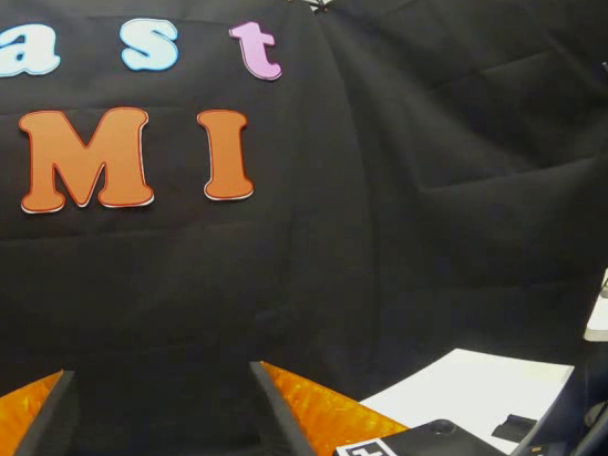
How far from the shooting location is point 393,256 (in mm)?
1512

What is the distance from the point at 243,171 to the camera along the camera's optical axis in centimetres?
123.0

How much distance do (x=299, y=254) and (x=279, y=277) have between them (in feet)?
0.417

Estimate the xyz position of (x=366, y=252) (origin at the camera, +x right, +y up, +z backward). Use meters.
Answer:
(0.270, -0.117, -1.536)

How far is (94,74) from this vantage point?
3.061ft

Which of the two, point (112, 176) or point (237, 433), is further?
point (237, 433)

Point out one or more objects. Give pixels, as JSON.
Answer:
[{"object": "white table", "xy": [476, 390]}]

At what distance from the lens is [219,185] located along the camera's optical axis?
1178mm

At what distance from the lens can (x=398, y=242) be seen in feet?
4.916

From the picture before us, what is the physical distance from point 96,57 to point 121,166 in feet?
1.516

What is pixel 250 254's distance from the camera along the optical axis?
1247 millimetres

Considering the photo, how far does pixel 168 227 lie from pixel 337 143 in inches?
31.81

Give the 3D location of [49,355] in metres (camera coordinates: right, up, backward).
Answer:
(-0.780, -0.499, -0.892)

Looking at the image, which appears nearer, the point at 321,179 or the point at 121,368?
the point at 121,368

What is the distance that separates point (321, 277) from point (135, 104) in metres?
0.984

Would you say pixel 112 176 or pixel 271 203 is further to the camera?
pixel 271 203

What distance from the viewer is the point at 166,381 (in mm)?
1104

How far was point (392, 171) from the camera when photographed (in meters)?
1.481
